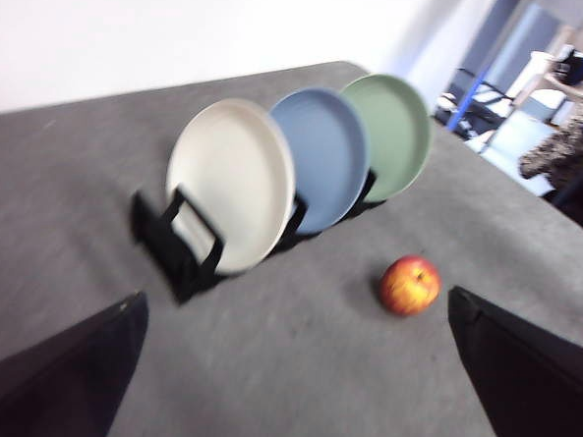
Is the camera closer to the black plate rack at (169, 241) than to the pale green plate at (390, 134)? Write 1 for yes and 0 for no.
1

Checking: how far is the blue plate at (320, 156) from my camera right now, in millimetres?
About 632 millimetres.

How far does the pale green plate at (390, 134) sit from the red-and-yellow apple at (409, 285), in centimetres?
About 26.1 centimetres.

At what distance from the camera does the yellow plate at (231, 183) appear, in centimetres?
About 57.2 centimetres.

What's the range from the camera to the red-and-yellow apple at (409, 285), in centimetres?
About 56.8 centimetres.

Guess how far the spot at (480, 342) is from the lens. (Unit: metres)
About 0.102 metres.

